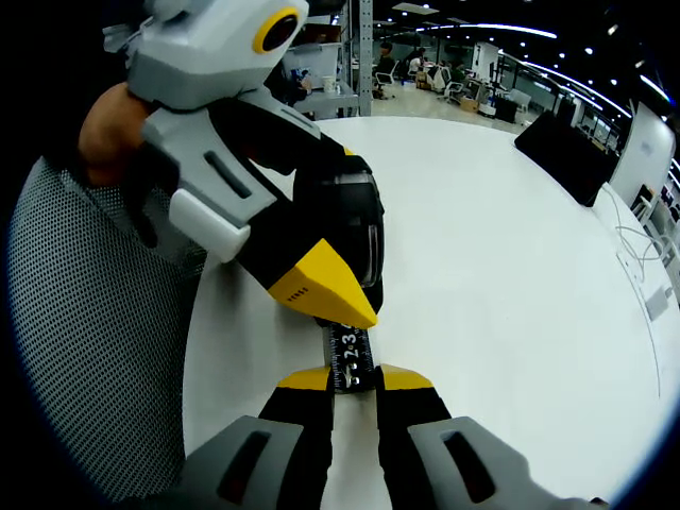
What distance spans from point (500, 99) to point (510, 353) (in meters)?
5.113

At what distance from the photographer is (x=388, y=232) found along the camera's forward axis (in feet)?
0.637

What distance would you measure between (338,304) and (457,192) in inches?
8.48

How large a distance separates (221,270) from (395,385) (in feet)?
0.540

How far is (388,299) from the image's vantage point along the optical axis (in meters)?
0.154

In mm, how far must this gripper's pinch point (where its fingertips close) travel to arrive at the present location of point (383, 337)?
25

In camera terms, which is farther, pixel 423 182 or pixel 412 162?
pixel 412 162

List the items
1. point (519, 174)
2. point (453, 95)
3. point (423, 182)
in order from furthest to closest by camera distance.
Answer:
point (453, 95) → point (519, 174) → point (423, 182)

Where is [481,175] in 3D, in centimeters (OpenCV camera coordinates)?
(18.7, -12.0, 26.2)

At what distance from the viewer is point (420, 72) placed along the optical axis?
148.70 inches

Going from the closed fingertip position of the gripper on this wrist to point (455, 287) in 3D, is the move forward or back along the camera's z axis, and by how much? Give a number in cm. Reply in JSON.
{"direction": "forward", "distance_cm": 3.2}

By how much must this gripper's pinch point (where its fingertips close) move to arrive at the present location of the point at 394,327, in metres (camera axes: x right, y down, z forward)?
(0.026, -0.018, 0.015)

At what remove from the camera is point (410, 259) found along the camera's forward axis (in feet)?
0.573

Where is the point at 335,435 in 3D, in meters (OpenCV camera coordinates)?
(-0.008, 0.098, 0.100)

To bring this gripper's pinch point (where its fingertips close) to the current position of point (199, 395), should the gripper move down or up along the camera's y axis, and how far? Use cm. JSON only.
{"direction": "down", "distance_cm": 3.0}

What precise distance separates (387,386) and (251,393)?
8.8 cm

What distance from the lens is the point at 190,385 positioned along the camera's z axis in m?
0.112

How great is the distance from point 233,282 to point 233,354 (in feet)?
0.201

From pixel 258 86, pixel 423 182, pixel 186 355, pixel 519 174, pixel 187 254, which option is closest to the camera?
pixel 258 86

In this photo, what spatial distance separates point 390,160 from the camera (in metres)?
0.278

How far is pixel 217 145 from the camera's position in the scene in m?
0.071

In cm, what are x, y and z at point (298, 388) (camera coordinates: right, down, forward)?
(-2.1, 5.2, 8.1)

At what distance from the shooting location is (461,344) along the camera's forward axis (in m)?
0.130

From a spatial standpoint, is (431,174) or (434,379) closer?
(434,379)

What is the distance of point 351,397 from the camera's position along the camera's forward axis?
11.3 centimetres

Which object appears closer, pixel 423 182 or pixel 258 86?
pixel 258 86

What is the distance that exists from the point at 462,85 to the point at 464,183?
5.149m
